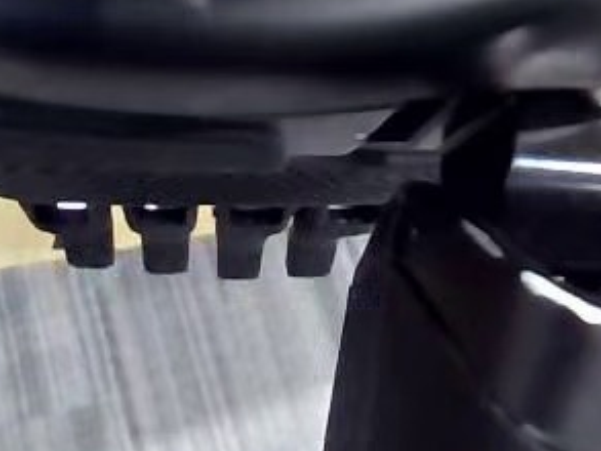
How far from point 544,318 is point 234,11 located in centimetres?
3.2

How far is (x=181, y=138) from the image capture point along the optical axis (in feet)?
0.200

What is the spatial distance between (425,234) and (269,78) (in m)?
0.019

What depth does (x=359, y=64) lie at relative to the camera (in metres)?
0.053

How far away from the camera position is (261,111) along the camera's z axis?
0.057m

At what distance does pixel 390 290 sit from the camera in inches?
2.22

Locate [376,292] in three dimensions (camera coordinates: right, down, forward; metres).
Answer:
(0.007, 0.006, 0.059)

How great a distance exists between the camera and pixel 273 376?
70.8cm

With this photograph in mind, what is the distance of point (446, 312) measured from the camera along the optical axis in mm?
50

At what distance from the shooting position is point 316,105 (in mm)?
56

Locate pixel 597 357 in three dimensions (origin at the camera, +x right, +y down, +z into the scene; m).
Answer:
(0.020, 0.009, 0.043)

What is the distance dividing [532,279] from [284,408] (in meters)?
0.685

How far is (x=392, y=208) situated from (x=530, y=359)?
0.069 feet

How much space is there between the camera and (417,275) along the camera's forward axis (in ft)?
0.177

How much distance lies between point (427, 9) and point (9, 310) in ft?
2.134

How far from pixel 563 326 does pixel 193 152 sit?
0.037 metres

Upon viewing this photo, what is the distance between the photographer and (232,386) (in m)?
0.682

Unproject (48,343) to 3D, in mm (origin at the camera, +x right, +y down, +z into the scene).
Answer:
(-268, 124, 612)
